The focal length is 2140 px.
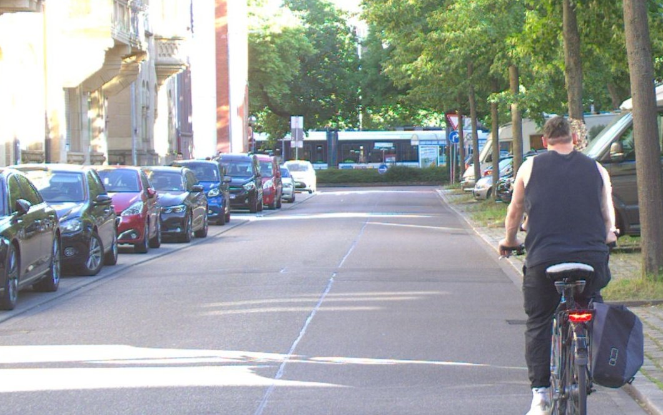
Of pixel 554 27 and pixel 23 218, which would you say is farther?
pixel 554 27

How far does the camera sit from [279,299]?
22378 mm

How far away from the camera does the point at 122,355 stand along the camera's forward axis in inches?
649

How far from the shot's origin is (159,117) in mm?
63606

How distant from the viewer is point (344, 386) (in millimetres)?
13913

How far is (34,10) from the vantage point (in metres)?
44.3

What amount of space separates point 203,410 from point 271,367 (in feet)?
8.38

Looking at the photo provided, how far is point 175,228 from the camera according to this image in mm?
38146

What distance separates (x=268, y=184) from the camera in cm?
6356

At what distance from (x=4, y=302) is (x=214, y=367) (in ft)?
25.0

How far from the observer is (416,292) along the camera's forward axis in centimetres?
2353

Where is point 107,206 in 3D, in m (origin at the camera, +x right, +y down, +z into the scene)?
(-3.02, -0.02, 29.04)

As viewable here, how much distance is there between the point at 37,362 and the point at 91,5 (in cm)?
3291

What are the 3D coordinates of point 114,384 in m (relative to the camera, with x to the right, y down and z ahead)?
(-1.43, 1.15, 14.21)

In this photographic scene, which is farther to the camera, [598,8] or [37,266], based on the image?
[598,8]

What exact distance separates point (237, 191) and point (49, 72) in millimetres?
6237

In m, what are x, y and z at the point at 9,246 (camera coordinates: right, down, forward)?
(-3.29, 0.39, 22.07)

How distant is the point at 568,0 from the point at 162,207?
25.7ft

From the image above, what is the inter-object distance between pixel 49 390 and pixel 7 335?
5451 millimetres

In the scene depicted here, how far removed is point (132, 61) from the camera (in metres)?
51.8
